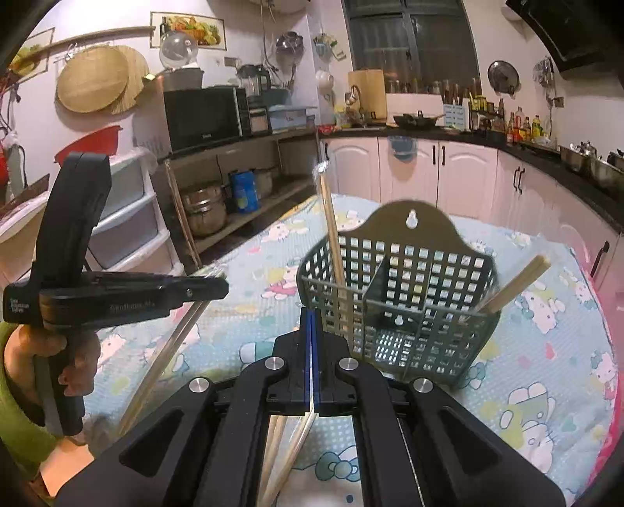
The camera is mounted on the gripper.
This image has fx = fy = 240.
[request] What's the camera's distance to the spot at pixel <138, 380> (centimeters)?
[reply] Maybe 22.8 centimeters.
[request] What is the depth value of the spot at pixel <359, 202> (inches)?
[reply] The camera is 25.5 inches from the spot at pixel <359, 202>.
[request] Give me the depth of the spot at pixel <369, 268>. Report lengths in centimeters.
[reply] 26.5 centimeters or so.
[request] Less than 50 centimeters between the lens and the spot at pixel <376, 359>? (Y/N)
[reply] Y
